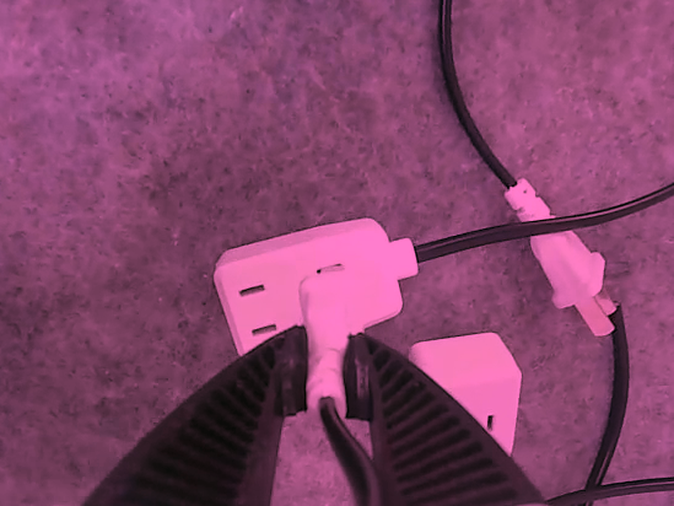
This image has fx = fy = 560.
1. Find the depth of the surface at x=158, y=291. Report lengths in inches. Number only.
6.8
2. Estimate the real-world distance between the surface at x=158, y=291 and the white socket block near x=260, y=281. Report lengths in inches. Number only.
1.5
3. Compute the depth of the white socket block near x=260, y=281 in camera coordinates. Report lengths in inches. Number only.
6.1
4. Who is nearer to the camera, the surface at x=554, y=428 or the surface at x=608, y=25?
surface at x=608, y=25
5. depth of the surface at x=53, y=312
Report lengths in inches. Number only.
6.7
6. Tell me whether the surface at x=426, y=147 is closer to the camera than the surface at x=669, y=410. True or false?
true
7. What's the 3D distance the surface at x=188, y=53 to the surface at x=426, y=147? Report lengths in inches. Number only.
2.9
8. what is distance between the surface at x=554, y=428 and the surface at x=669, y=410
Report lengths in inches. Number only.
1.8
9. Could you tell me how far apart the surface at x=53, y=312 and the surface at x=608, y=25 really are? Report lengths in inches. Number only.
7.4
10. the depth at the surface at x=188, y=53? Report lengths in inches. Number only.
6.2
